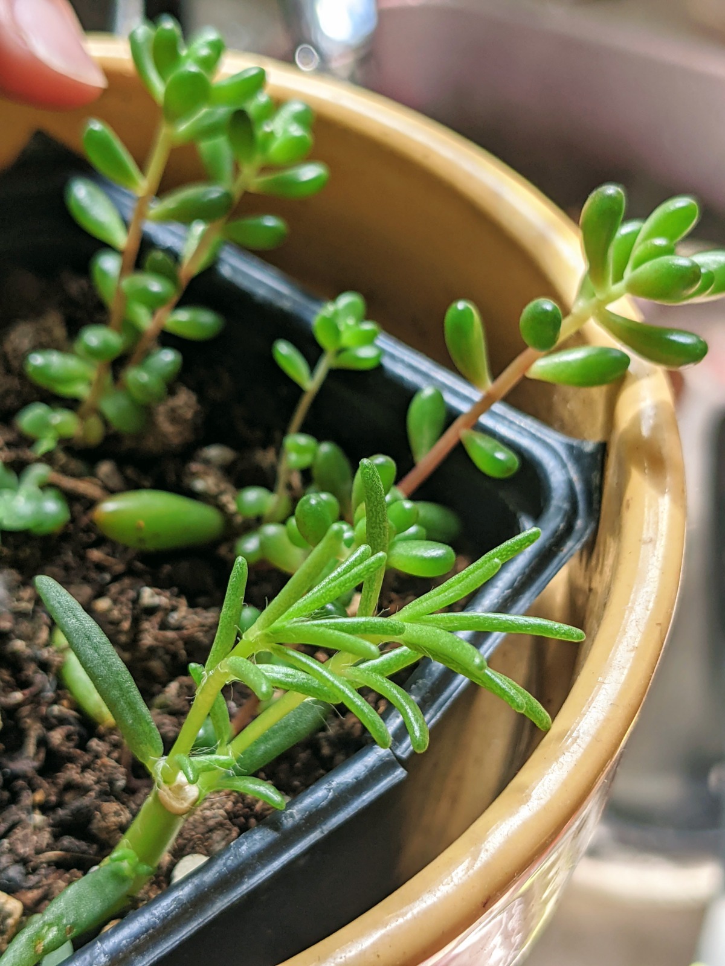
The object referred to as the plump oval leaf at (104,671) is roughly 24 millimetres long.
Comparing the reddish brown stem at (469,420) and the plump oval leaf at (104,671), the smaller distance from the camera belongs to the plump oval leaf.
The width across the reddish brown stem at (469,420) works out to 2 millimetres.
